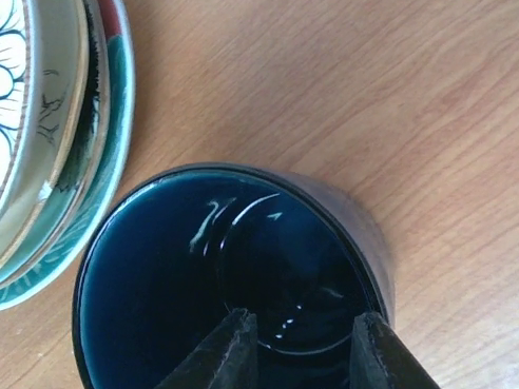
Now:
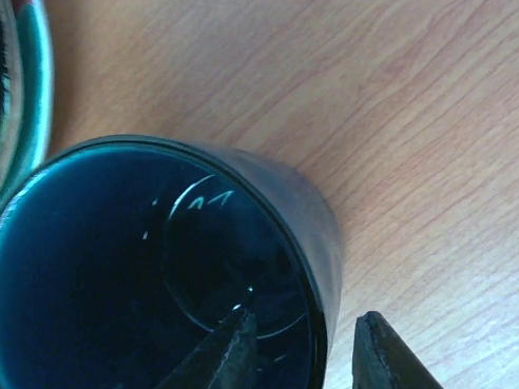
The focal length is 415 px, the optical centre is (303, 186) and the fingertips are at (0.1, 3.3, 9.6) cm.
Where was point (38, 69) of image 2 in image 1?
[122, 91]
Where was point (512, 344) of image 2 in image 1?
out of view
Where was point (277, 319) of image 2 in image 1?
[326, 335]
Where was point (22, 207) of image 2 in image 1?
[115, 226]
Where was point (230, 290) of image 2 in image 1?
[280, 307]
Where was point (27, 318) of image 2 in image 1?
[111, 326]
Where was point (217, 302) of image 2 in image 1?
[270, 319]
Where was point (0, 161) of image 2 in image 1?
[86, 174]
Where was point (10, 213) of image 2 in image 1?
[104, 231]
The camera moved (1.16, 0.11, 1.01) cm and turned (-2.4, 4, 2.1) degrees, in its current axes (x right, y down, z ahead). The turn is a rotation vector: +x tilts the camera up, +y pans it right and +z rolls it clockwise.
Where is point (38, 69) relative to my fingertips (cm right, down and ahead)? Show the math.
Match in image 1: (122, 91)
Lens distortion: small
Without the rotation = (122, 91) rotated by (2.4, -4, -2.1) degrees = (80, 76)
Parallax in x = 80 - 38 = 42 px
Pixels from centre = 80 - 303 = -223 px
Depth = (focal length * move right - pixels from centre * move ahead) / parallax = (415 * 1.16 - (-223) * 1.01) / 42 = (481.4 - (-225.23)) / 42 = 706.63 / 42 = 16.8 cm
Right of the camera ~ -10.9 cm
Down from the camera ~ -4.8 cm
From the fingertips = (right, down, depth) - fingertips = (-10.9, -4.8, 16.8) - (0.1, 3.3, 9.6) = (-11.0, -8.1, 7.2) cm
Would closing now pinch that exact spot? no
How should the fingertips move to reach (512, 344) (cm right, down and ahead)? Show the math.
Match in image 1: out of view, so can't triangulate
Estimated depth ~ 16.1 cm
Right of the camera = (x - centre x) * depth / focal length = (512 - 303) * 16.1 / 415 = 8.1 cm
Down from the camera = (y - centre y) * depth / focal length = (344 - 186) * 16.1 / 415 = 6.1 cm
From the fingertips = (right, down, depth) - fingertips = (8.1, 6.1, 16.1) - (0.1, 3.3, 9.6) = (8.0, 2.8, 6.5) cm
Would closing now pinch that exact spot? no
